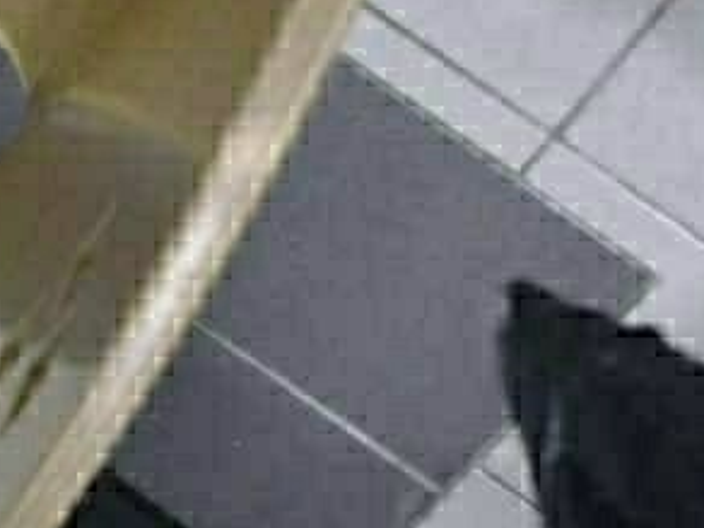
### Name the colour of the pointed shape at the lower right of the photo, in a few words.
Black

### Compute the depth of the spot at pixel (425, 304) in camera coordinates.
Estimated at 1154 millimetres.

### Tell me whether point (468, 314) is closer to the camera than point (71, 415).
Nope

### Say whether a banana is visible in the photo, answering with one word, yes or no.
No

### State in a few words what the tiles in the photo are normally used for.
Covering a floor

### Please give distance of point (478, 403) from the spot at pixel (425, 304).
About 91 millimetres.

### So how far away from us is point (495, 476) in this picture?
About 1222 millimetres.

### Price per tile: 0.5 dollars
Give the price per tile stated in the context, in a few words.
0.5 dollars

